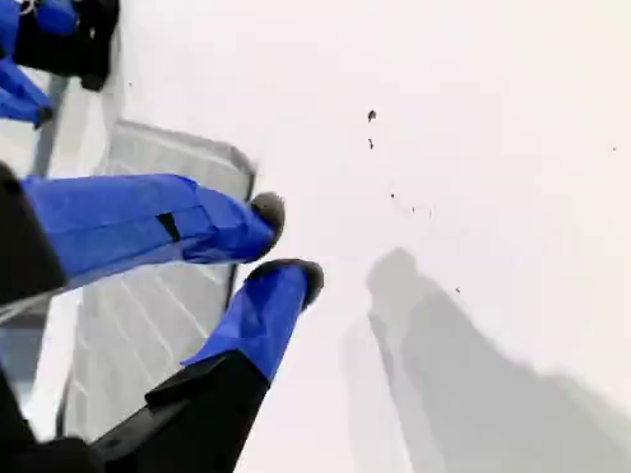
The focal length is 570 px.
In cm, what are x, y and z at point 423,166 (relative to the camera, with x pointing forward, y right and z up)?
(14.8, 2.8, 1.8)

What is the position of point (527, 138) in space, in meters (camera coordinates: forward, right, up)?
(0.120, 0.045, 0.021)

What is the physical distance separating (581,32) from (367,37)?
0.080 m

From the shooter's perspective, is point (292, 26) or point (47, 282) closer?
point (47, 282)

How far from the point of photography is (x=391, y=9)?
0.553ft

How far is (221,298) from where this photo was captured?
0.827 ft

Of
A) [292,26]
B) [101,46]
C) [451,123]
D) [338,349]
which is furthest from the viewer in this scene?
[101,46]

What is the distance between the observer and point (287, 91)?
0.734ft

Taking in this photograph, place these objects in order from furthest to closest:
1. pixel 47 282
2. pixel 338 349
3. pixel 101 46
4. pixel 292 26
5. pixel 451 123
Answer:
pixel 101 46, pixel 292 26, pixel 338 349, pixel 451 123, pixel 47 282

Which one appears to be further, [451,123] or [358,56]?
[358,56]

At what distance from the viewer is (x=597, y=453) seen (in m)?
0.100

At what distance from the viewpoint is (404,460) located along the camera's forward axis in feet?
0.467

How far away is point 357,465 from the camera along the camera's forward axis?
0.520 feet

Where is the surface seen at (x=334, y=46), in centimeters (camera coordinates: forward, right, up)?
(19.6, 0.7, 6.5)

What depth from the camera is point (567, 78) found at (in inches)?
4.43

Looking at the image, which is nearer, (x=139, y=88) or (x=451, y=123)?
(x=451, y=123)

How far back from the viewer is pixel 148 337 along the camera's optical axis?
344 mm

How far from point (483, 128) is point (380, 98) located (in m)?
0.045

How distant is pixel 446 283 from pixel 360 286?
0.036 meters

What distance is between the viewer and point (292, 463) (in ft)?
0.616

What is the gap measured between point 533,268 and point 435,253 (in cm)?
2.9

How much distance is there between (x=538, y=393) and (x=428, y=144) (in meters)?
0.066

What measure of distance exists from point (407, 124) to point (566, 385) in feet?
0.261
